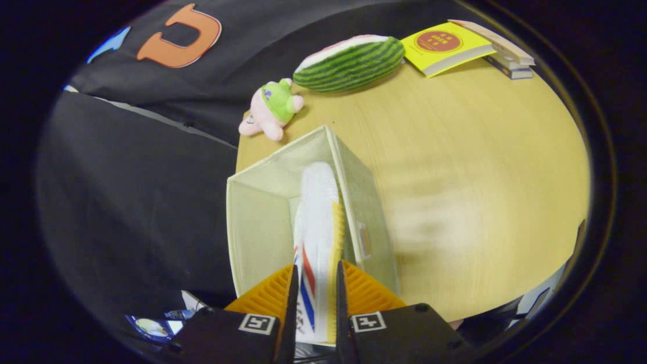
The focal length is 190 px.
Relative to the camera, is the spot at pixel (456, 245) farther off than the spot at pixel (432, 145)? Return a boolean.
false
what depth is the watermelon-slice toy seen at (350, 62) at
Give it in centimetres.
32.6 cm
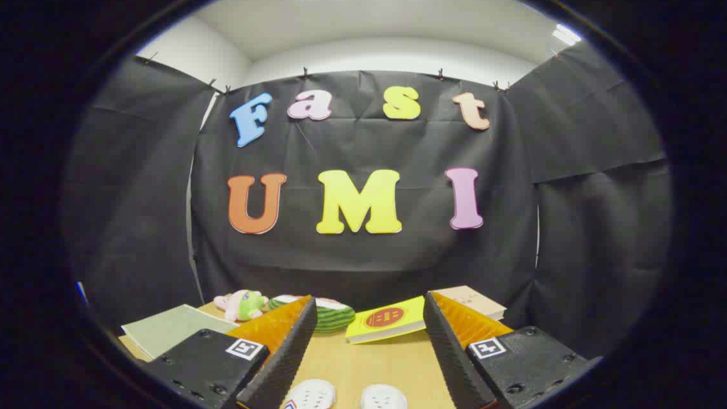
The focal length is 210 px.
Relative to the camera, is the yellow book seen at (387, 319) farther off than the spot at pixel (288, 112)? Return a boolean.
false
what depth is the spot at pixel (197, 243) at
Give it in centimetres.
81.2 cm
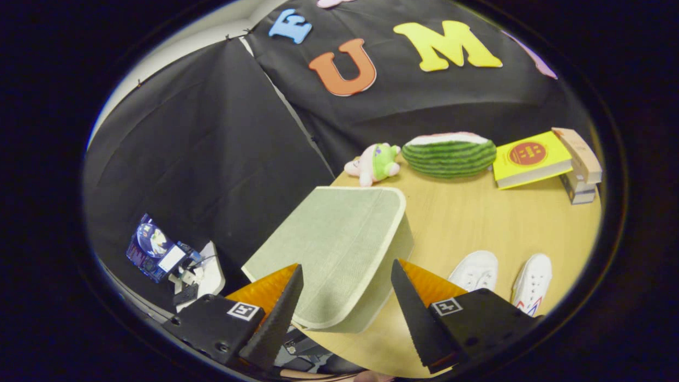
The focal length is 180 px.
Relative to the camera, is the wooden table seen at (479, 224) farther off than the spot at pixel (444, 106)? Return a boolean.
false
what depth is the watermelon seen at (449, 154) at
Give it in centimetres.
40.3 cm
